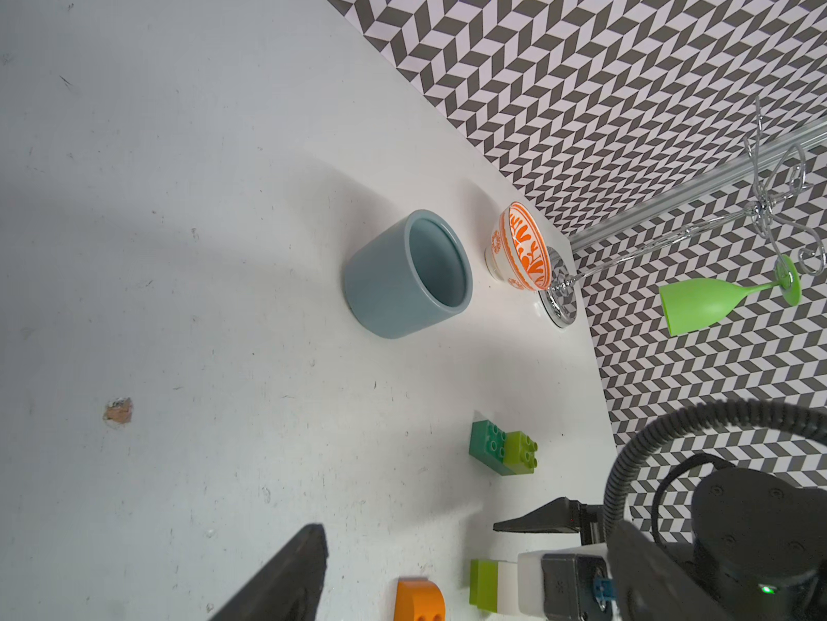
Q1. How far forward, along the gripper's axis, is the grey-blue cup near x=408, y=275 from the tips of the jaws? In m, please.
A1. 0.165m

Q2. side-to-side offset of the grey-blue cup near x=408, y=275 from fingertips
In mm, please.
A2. 28mm left

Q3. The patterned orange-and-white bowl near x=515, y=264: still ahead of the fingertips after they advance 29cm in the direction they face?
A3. yes

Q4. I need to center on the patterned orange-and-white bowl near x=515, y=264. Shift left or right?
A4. right

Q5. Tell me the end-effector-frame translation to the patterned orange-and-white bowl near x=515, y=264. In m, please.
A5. 0.082m right; 0.035m down; 0.362m forward

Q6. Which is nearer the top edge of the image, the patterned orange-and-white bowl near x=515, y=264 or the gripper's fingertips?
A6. the patterned orange-and-white bowl near x=515, y=264

